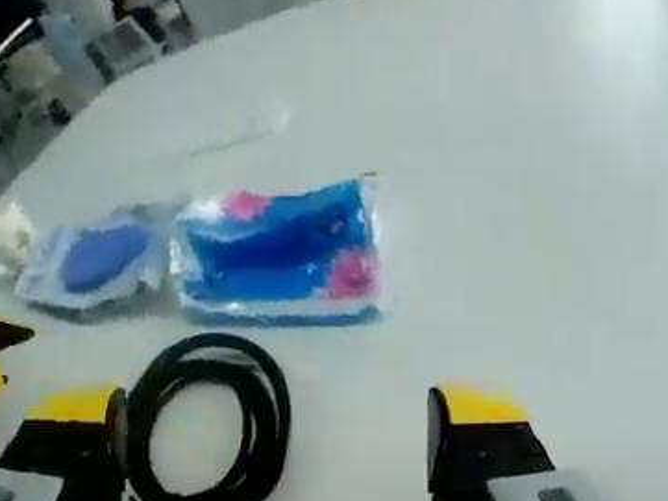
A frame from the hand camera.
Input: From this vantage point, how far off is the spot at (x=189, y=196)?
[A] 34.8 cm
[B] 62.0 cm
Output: [A]
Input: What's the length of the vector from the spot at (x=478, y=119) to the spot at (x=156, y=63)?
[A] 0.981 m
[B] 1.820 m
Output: [A]
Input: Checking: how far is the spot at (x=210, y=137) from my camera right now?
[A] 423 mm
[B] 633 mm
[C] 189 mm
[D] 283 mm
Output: [A]
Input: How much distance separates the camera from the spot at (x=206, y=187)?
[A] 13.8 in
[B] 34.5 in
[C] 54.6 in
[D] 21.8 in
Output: [A]
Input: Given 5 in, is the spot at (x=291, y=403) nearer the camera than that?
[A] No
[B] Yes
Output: [A]
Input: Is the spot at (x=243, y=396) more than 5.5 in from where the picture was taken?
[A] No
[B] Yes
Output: [B]
